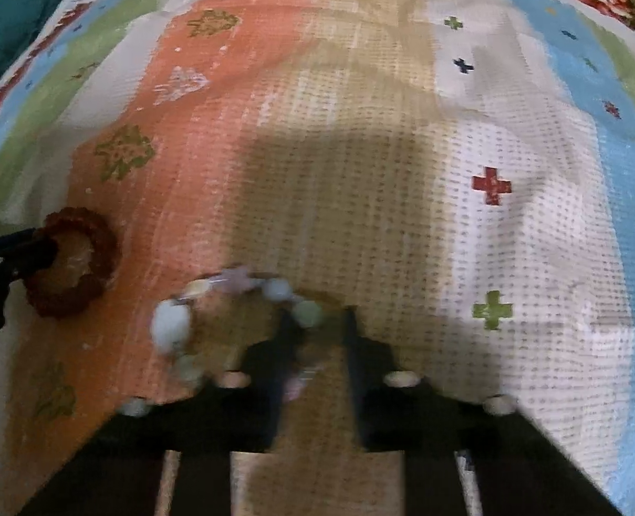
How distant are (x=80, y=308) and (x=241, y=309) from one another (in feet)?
0.291

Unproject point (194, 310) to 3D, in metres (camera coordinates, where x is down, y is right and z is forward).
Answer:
(0.022, -0.050, 0.124)

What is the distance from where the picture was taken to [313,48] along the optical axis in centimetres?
18.0

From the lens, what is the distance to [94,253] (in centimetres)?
13.4

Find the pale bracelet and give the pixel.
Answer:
(228, 315)

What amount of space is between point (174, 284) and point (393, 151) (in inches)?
4.43

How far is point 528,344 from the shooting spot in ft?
0.339

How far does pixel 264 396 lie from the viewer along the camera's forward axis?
0.074m

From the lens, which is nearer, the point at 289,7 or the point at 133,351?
the point at 133,351

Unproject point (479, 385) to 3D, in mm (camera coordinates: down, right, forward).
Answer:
(48, 60, 102)

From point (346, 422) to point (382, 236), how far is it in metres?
0.073

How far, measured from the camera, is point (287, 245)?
13.0cm

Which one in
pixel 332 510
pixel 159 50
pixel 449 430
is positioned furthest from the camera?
pixel 159 50

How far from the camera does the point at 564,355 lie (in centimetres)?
9.8

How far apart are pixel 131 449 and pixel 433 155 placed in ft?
0.504

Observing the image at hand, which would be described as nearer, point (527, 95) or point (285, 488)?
point (285, 488)

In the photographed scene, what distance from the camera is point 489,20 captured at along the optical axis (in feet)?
0.628

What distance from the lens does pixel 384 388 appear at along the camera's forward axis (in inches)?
2.98
